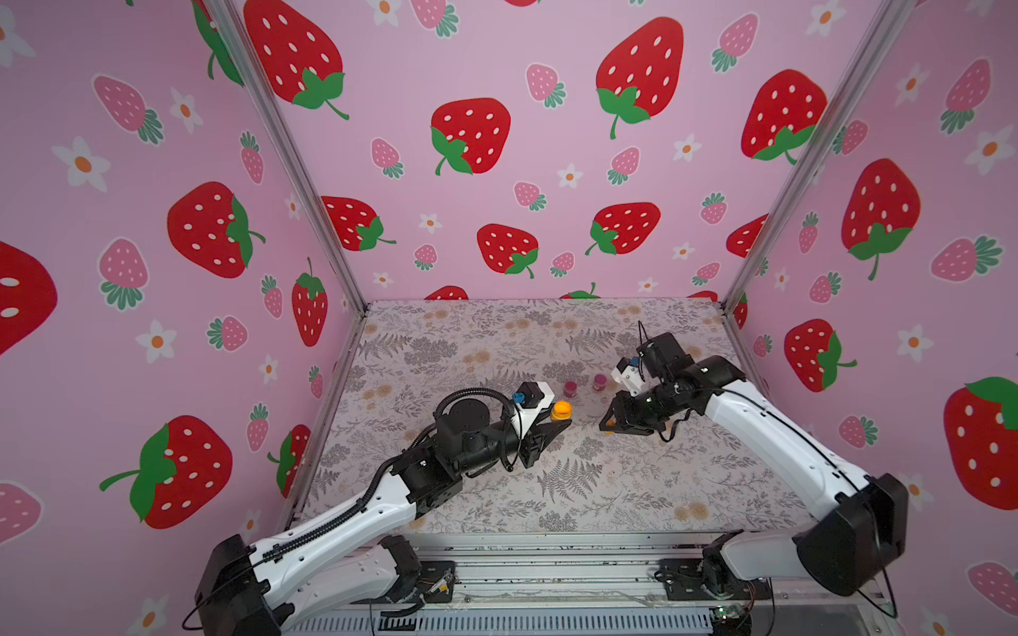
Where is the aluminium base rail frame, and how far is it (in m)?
(606, 586), 0.755 m
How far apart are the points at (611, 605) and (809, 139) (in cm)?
108.5
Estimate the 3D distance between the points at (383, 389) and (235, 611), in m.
0.681
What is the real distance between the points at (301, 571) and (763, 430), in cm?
57.1
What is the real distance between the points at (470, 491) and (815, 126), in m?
1.121
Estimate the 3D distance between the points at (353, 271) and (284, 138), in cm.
39.4
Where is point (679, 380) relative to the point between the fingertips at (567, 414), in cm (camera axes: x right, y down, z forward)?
15.6, -6.9, -9.8
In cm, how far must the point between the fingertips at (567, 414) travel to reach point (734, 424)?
25.6
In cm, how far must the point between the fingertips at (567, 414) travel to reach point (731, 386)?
26.0
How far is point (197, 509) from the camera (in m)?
0.654
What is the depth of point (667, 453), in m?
0.927
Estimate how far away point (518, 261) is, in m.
1.147
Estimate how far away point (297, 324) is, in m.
0.937
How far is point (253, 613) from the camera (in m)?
0.386
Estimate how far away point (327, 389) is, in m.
1.089
